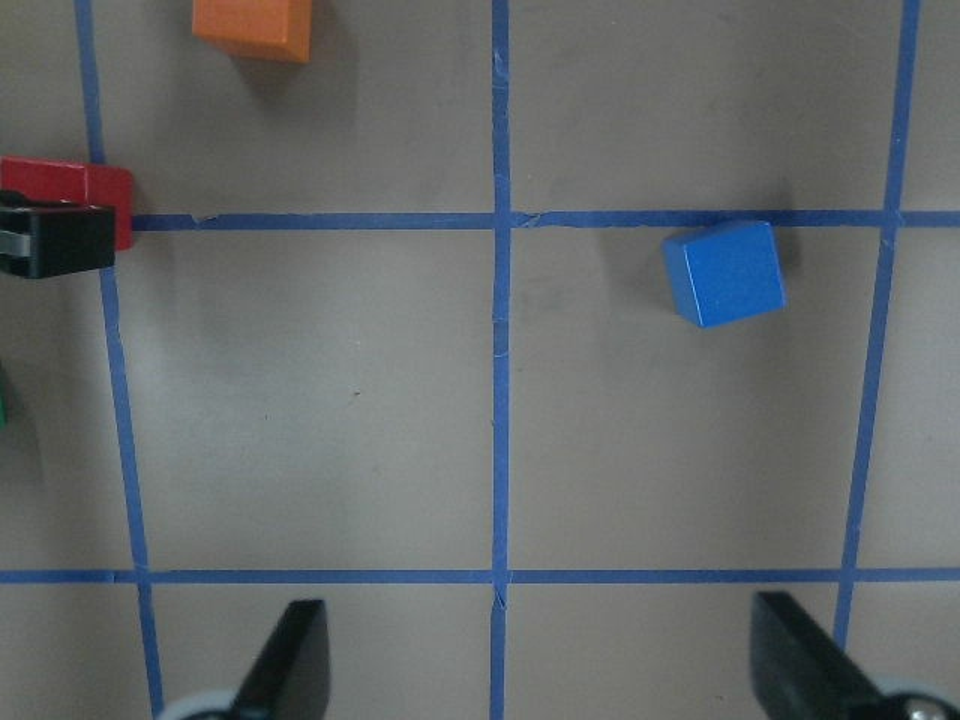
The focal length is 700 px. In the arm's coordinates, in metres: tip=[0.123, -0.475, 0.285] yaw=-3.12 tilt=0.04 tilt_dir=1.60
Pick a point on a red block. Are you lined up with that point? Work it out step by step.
Red block: at (81, 183)
Going straight down, the gripper lands at: (504, 385)
Offset right in the image ≈ -0.228 m
Offset up in the image ≈ 0.127 m
Image right, in the arm's axes = (cos(yaw), sin(yaw)) = (cos(-3.12), sin(-3.12)) = (-1.000, -0.022)
Image up, in the arm's axes = (-sin(yaw), cos(yaw)) = (0.022, -1.000)
Move = offset right × image right + offset up × image up = -0.228 × (-1.000, -0.022) + 0.127 × (0.022, -1.000) = (0.231, -0.122) m
New position = tip + move = (0.123, -0.475) + (0.231, -0.122) = (0.354, -0.597) m
Distance to move = √(0.231² + (-0.122)²) = 0.261 m
Lined up (within 0.02 m)? 0.261 ≥ 0.02, so no
